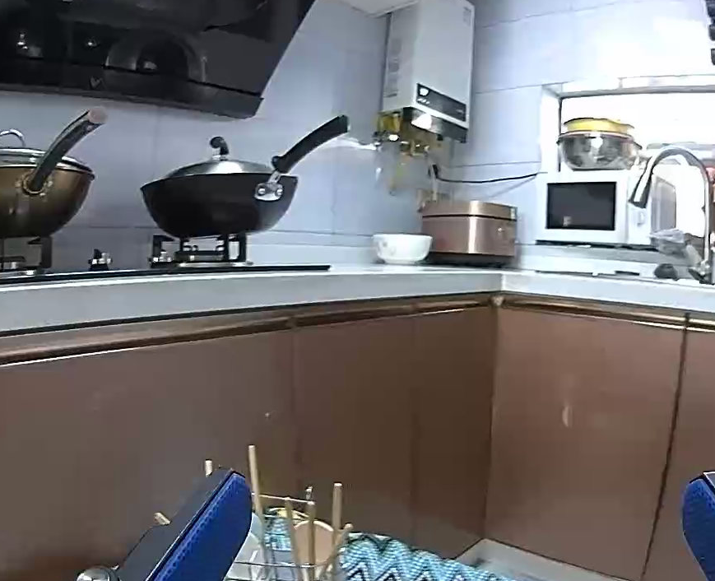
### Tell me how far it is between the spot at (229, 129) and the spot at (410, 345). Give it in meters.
0.76

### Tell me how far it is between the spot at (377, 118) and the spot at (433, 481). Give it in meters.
1.15

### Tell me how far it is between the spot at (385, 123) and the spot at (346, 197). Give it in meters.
0.29

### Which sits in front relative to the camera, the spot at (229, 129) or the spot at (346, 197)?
spot at (229, 129)

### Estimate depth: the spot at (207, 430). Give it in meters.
0.65

